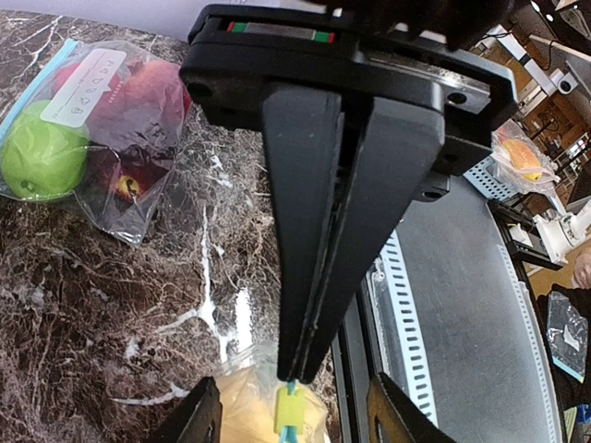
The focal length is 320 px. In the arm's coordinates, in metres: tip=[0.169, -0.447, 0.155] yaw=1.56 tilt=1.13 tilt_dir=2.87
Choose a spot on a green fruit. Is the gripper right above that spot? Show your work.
Green fruit: pixel (42, 152)
Going straight down, the gripper lands at: (295, 390)
Error right in the picture: about -0.149 m
Error up in the picture: about 0.126 m
Picture right, in the arm's axes = (cos(yaw), sin(yaw)) = (cos(1.56), sin(1.56)) = (0.011, 1.000)
Picture up, in the arm's axes = (-sin(yaw), cos(yaw)) = (-1.000, 0.011)
Move = error right * picture right + error up * picture up = -0.149 * (0.011, 1.000) + 0.126 * (-1.000, 0.011) = (-0.128, -0.148) m
Target = tip + move = (0.169, -0.447) + (-0.128, -0.148) = (0.041, -0.595) m
Length of the move = sqrt((-0.128)^2 + (-0.148)^2) = 0.196 m
Lined up (within 0.02 m)? 0.196 >= 0.02, so no
